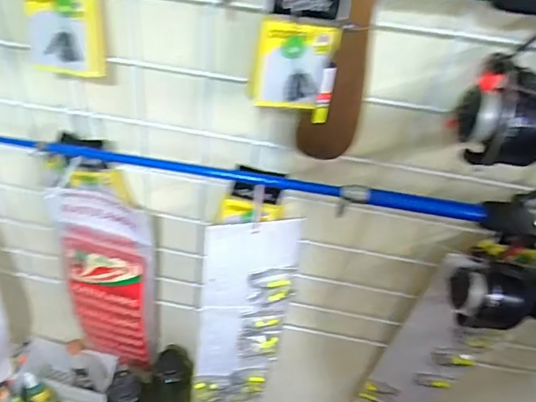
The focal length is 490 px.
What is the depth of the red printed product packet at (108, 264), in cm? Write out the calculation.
Edge pixels: (96, 189), (136, 364)
Actual span ≈ 23.1 cm
Apparent span = √((136 − 96)² + (364 − 189)²) = 180 px
Distance from the camera = focal length × actual span / apparent span = 490 × 23.1 / 180 = 62.9 cm
